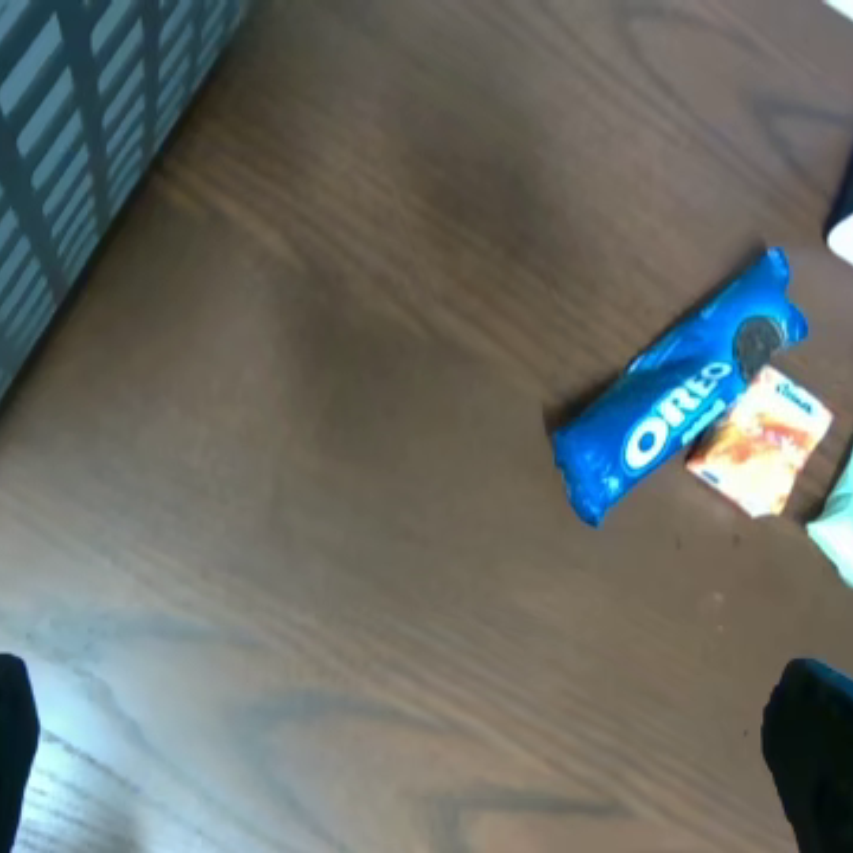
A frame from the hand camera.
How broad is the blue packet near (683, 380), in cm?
roughly 5.4 centimeters
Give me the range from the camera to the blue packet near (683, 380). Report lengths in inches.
roughly 16.2 inches
